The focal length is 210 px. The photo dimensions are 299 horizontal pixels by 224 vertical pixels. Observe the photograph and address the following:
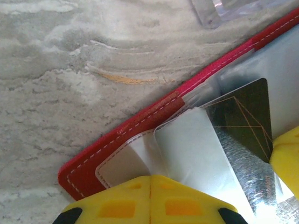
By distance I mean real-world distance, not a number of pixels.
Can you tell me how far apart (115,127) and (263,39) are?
80 mm

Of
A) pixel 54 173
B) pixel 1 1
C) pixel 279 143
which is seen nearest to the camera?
pixel 1 1

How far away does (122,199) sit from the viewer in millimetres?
70

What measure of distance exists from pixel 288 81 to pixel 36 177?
124 mm

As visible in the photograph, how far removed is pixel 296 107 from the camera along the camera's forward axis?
112 mm

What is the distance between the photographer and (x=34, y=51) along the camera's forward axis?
0.069m

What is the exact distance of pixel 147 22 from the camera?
7.9 cm

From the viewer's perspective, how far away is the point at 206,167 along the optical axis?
10.0cm

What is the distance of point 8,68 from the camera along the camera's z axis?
6.8cm

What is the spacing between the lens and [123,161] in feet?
0.289

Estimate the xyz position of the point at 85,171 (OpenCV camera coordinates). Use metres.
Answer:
(-0.025, 0.024, 0.085)

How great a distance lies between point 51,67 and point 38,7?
0.019m

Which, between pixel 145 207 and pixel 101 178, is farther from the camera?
pixel 101 178

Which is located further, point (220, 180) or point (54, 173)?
point (220, 180)

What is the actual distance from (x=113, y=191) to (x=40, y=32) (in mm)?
59

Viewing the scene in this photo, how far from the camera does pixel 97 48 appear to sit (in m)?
0.076

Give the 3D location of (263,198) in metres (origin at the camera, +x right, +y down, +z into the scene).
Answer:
(0.064, 0.048, 0.118)
